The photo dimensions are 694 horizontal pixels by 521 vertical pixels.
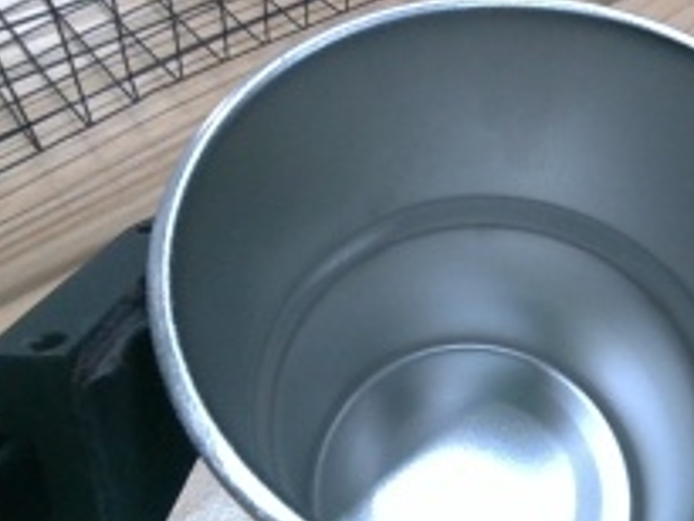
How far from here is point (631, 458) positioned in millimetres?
112

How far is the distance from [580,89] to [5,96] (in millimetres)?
168

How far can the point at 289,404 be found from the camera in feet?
0.357

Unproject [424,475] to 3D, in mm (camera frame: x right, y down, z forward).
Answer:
(13, 35, 121)

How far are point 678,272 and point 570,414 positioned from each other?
0.035 meters

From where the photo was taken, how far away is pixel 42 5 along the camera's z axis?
234 mm

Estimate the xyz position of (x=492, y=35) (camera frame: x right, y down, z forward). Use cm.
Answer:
(1.9, -3.0, 9.5)

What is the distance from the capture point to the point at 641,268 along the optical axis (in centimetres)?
10.4

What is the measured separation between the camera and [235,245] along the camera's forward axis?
3.55 inches

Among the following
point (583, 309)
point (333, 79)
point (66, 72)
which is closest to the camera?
point (333, 79)

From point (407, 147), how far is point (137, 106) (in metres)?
0.126

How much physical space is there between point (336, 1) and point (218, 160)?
0.165 meters

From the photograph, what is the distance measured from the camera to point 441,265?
11.7 centimetres

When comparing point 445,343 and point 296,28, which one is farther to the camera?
point 296,28

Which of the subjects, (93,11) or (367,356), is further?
(93,11)

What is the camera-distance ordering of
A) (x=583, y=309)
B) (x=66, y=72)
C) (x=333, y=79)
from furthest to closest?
(x=66, y=72) → (x=583, y=309) → (x=333, y=79)

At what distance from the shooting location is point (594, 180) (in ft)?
0.336

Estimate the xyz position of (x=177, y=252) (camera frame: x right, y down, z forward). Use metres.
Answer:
(-0.016, -0.001, 0.077)

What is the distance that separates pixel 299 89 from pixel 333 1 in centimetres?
15.5

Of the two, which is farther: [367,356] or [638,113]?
[367,356]

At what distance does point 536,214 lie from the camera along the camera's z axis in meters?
0.110

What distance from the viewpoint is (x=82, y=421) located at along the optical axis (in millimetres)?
71

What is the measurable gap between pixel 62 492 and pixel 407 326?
0.062m
